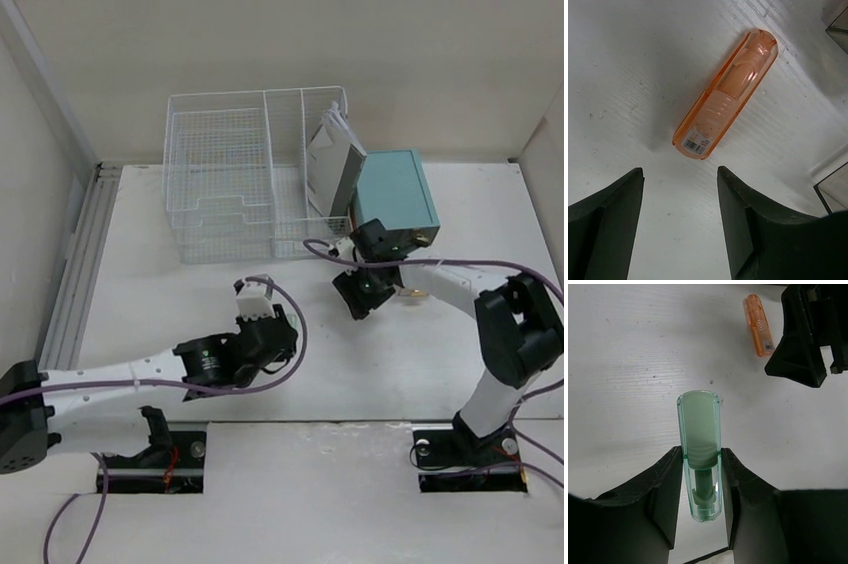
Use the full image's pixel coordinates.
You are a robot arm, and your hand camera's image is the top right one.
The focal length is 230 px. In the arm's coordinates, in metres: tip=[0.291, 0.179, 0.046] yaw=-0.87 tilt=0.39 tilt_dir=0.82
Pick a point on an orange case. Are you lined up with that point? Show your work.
Orange case: pixel (725, 93)
Going straight down, the gripper lands at: (682, 154)
Error right in the image ≈ 0.027 m
Error up in the image ≈ 0.049 m
Image right, in the arm's axes = (cos(yaw), sin(yaw)) = (cos(-0.87), sin(-0.87)) = (0.645, -0.764)
Image up, in the arm's axes = (-sin(yaw), cos(yaw)) = (0.764, 0.645)
Move = error right × image right + error up × image up = 0.027 × (0.645, -0.764) + 0.049 × (0.764, 0.645) = (0.055, 0.011) m
New position = tip + move = (0.291, 0.179) + (0.055, 0.011) = (0.346, 0.190) m
Length of the move = √(0.055² + 0.011²) = 0.056 m
Lined up (within 0.02 m)? 0.056 ≥ 0.02, so no
